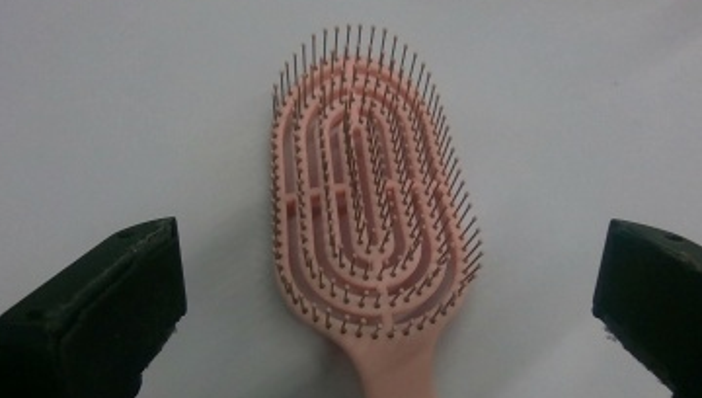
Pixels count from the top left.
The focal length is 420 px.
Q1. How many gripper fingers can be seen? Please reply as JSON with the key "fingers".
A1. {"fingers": 2}

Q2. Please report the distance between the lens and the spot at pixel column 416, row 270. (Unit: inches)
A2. 6.0

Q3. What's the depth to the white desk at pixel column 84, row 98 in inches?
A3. 7.8

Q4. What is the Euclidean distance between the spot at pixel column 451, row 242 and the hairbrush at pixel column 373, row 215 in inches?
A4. 1.2

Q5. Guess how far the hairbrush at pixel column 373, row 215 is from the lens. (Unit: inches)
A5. 6.3

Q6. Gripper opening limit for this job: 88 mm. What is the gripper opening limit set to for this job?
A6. The gripper opening limit is 88 mm.

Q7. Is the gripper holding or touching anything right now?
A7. No, nothing.

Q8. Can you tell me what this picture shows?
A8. A pink vented hairbrush with dark bristles lies on a plain white surface, with two dark gripper fingers at the left and right edges.

